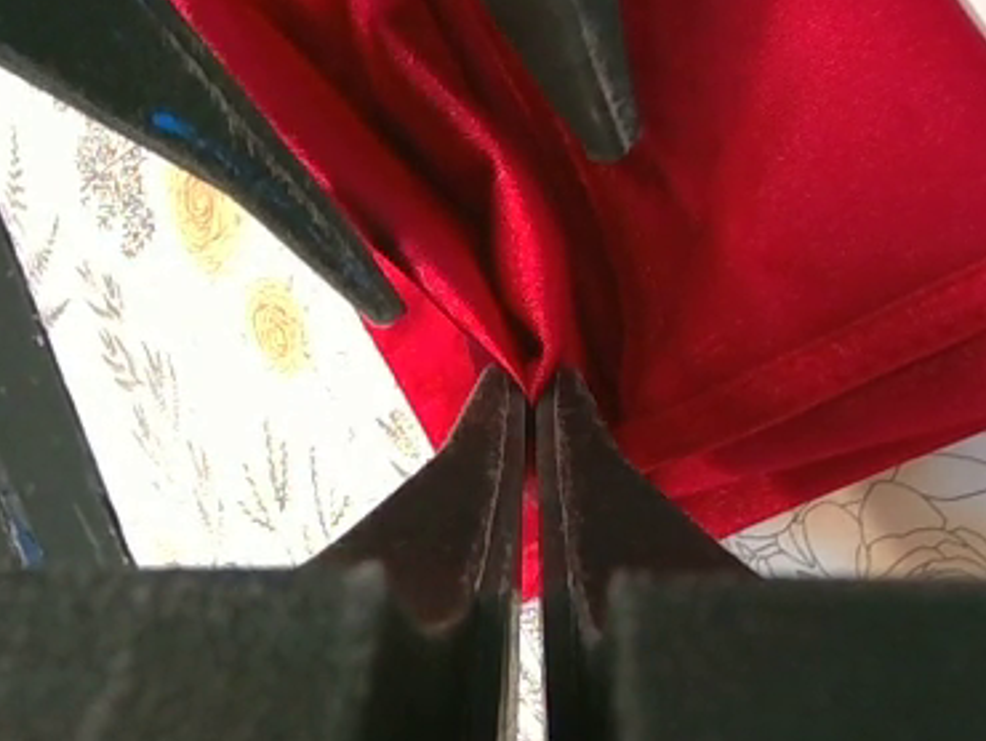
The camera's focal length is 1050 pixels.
Operator: Looking at the gripper, is the red cloth @ [830, 270] off to its left or its right?
Robot: right
Operator: Still short of the red cloth @ [830, 270] after the jaws advance 3.2 cm straight ahead?
Robot: no
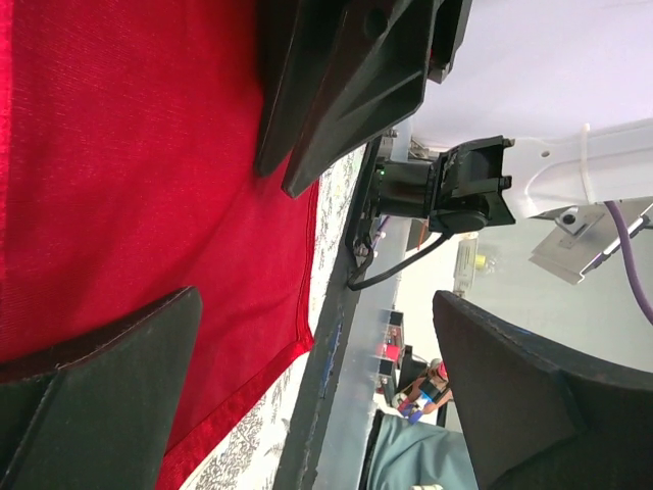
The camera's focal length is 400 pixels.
Operator: Looking at the gripper, is the red cloth @ [135, 199] off to its left or its right?
Robot: left
